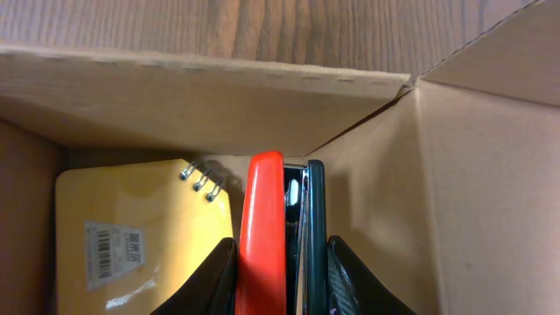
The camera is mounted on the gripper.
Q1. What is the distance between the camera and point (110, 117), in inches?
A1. 3.9

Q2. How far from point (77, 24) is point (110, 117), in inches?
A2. 4.2

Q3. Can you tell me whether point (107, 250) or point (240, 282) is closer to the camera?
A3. point (240, 282)

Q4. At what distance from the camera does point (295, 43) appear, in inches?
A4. 7.6

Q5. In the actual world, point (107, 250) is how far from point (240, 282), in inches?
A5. 3.5

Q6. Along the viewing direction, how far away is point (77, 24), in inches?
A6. 6.5

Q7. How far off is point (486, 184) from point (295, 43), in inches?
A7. 5.8

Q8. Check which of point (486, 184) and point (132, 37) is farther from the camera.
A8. point (132, 37)

